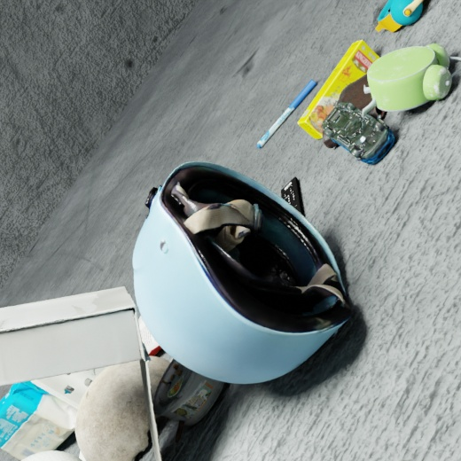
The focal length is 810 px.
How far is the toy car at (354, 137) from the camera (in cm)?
100.4
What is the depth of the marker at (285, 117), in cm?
136.5
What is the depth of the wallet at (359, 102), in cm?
109.3
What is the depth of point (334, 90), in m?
1.159
